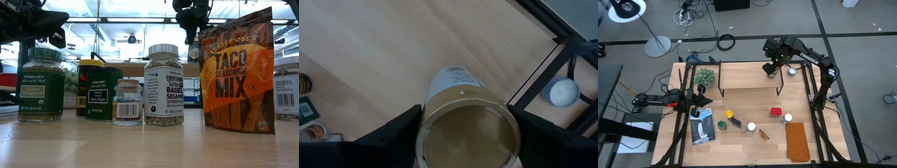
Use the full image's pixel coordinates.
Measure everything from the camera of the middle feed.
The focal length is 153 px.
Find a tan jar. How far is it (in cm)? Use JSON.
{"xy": [465, 122], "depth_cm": 8.2}
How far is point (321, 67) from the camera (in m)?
0.347
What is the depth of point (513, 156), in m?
0.085
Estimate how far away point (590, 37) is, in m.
0.310
